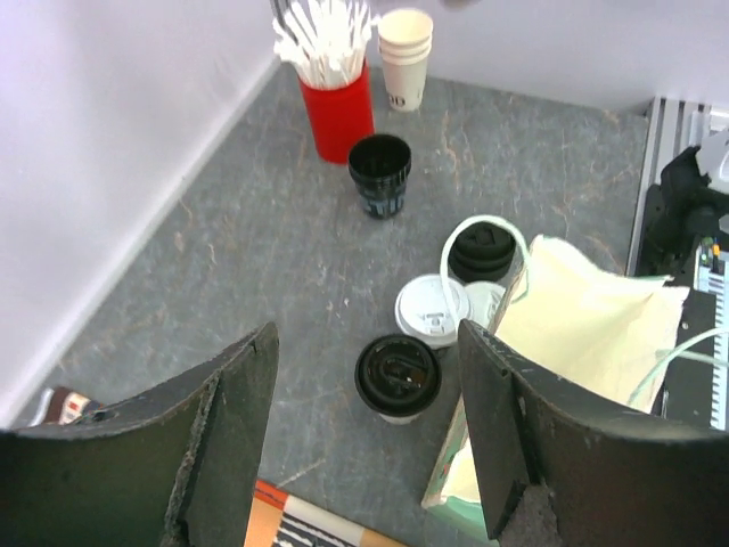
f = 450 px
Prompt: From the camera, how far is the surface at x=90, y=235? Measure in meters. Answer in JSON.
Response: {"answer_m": 0.657}

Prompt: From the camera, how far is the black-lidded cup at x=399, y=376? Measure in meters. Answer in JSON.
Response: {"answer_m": 0.452}

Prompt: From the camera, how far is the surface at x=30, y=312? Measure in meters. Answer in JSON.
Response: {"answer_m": 0.604}

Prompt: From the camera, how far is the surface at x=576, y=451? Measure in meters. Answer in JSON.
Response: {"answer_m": 0.064}

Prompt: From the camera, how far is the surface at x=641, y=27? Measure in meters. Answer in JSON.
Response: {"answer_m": 0.693}

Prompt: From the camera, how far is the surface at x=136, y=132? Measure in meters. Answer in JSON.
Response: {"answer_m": 0.678}

